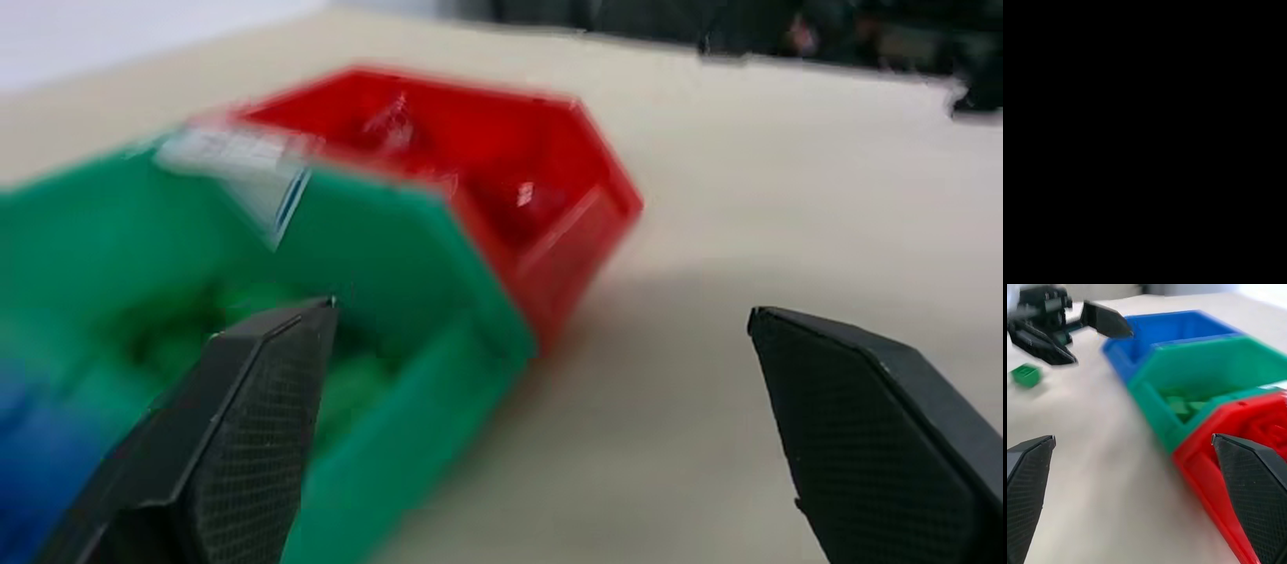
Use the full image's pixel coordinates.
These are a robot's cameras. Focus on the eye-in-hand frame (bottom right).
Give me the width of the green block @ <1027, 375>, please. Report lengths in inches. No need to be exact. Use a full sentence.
The span of the green block @ <1027, 375> from edge to edge is 2 in.
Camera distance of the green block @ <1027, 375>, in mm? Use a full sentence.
The green block @ <1027, 375> is at a depth of 343 mm.
